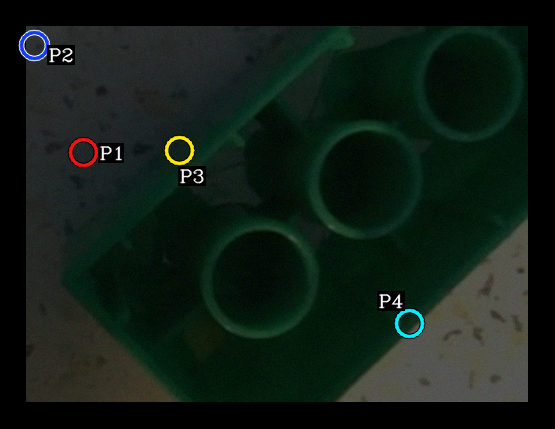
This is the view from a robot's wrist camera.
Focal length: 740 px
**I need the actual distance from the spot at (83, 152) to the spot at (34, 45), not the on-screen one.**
0.6 in

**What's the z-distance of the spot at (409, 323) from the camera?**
3.3 in

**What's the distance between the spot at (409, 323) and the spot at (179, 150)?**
1.3 in

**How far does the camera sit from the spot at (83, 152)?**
3.8 in

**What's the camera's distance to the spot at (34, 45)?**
3.6 in

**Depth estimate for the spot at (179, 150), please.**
3.4 in

